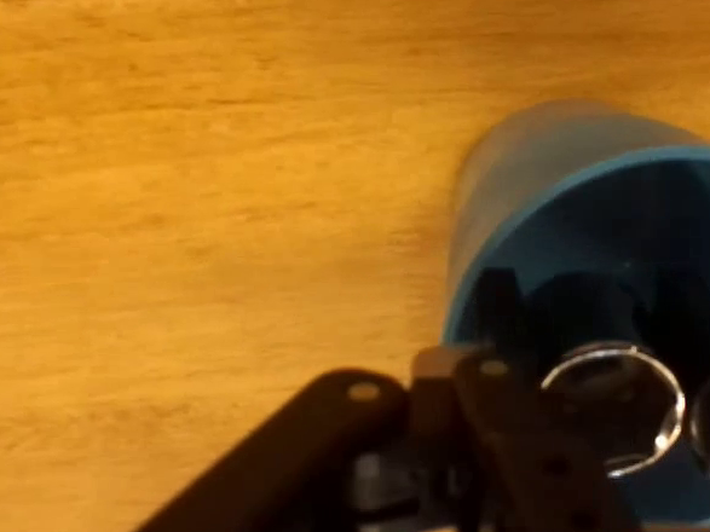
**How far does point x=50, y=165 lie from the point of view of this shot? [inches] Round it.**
about 9 in

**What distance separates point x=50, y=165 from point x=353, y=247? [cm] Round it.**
about 8 cm

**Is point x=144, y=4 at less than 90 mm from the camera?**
no

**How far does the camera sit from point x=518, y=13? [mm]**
about 209 mm

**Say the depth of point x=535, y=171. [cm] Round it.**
about 16 cm

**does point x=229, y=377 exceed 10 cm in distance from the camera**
yes

